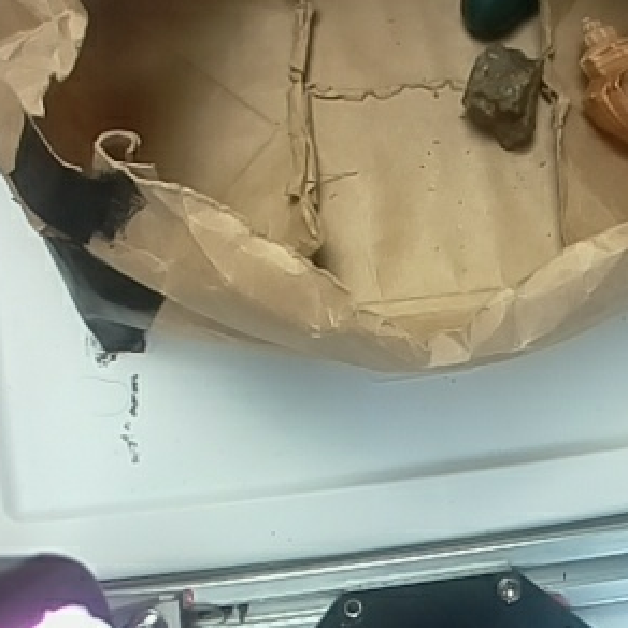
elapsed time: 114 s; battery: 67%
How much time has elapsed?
The elapsed time is 114 seconds.
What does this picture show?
An open, crumpled brown paper bag sits on a white surface with a rough rock, a spiral shell and a dark green object inside it.
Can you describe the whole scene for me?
A brown paper bag with a creased, folded rim lies open on a white surface, held with black tape on the left. Inside it are a rough brownish rock, part of an orange spiral shell and part of a smooth dark green object. Along the bottom edge there is a metal rail with a black plate and screws, plus a dark rounded shape with a bright pinkish glow.
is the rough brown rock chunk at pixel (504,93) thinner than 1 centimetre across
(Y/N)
N.
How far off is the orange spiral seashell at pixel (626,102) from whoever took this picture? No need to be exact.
The orange spiral seashell at pixel (626,102) is at a depth of 28 centimetres.
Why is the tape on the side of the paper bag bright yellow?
The tape is black, not yellow.
